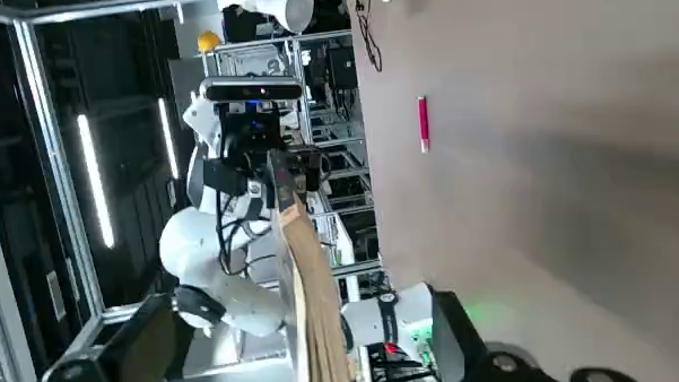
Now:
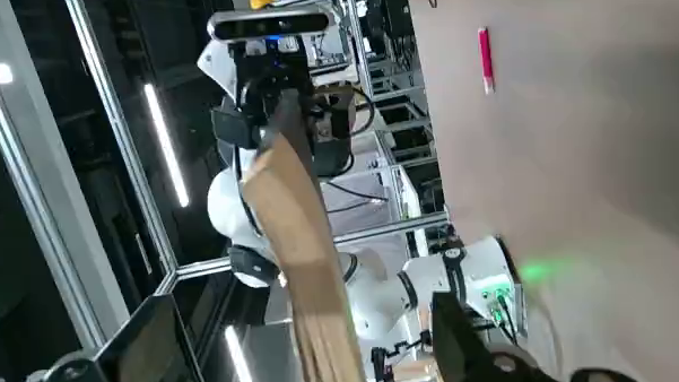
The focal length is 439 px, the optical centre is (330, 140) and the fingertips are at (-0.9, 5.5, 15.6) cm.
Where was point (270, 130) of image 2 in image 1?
[283, 188]
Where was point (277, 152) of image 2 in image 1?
[298, 205]
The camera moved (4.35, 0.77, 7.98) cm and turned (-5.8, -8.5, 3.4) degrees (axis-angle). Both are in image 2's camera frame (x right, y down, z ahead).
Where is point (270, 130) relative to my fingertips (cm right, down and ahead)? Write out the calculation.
In image 1: (283, 188)
Lens distortion: small
With the camera's turn undone = (283, 188) rotated by (5.8, 8.5, -3.4) degrees = (350, 144)
Parallax in x = 350 − 270 = 80 px
Pixels from centre = 350 − 330 = 20 px
Depth = (focal length × move right − pixels from centre × move ahead) ÷ parallax = (439 × 4.35 − 20 × 7.98) ÷ 80 = (1909.65 − 159.6) ÷ 80 = 1750.05 ÷ 80 = 21.9 cm
Right of the camera = (x − centre x) × depth ÷ focal length = (270 − 330) × 21.9 ÷ 439 = -3.0 cm
Down from the camera = (y − centre y) × depth ÷ focal length = (130 − 140) × 21.9 ÷ 439 = -0.5 cm
From the fingertips = (right, down, depth) − fingertips = (-3.0, -0.5, 21.9) − (-0.9, 5.5, 15.6) = (-2.1, -6.0, 6.3) cm
Would closing now pinch that exact spot? no
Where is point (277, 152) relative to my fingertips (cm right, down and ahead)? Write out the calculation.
In image 1: (298, 205)
Lens distortion: small
With the camera's turn undone = (298, 205) rotated by (5.8, 8.5, -3.4) degrees = (366, 160)
Parallax in x = 366 − 277 = 89 px
Pixels from centre = 366 − 330 = 36 px
Depth = (focal length × move right − pixels from centre × move ahead) ÷ parallax = (439 × 4.35 − 36 × 7.98) ÷ 89 = (1909.65 − 287.28) ÷ 89 = 1622.37 ÷ 89 = 18.2 cm
Right of the camera = (x − centre x) × depth ÷ focal length = (277 − 330) × 18.2 ÷ 439 = -2.2 cm
Down from the camera = (y − centre y) × depth ÷ focal length = (152 − 140) × 18.2 ÷ 439 = 0.5 cm
From the fingertips = (right, down, depth) − fingertips = (-2.2, 0.5, 18.2) − (-0.9, 5.5, 15.6) = (-1.3, -5.0, 2.6) cm
Would closing now pinch that exact spot? no
